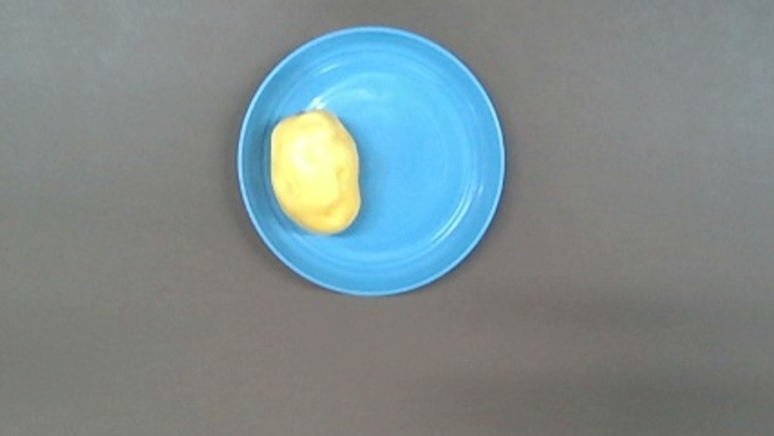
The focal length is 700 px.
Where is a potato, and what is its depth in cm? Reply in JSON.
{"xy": [311, 174], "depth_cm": 49.1}
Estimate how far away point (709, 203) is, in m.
0.566
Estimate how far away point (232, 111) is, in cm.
53.7
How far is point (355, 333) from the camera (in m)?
0.572
